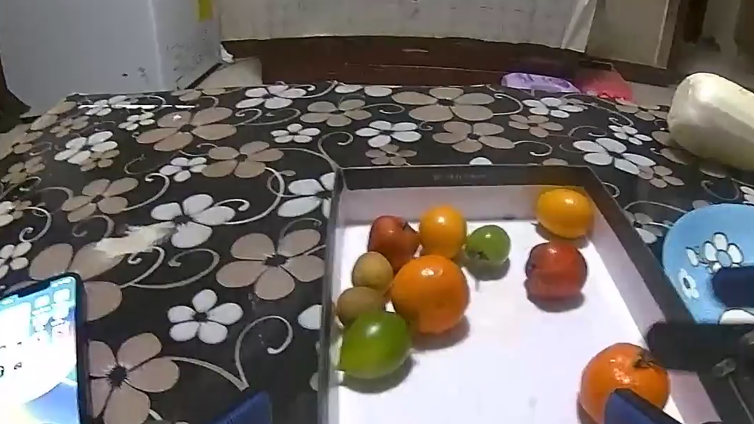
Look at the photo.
If the arms must not cross, with one working from the image's left and the other from its right, which object goes to the left arm, the phone or the orange at (427,289)?
1) the phone
2) the orange
1
If you spun the picture half a turn, which of the orange at (427,289) or the phone would sit higher in the frame?
1) the orange
2) the phone
2
In standard image pixel coordinates, would the check x(the orange at (427,289)) > x(the phone) pass?
1) no
2) yes
2
For someone behind the camera facing the same way, is the blue plate at (712,238) on their left-hand side?
1) yes
2) no
2
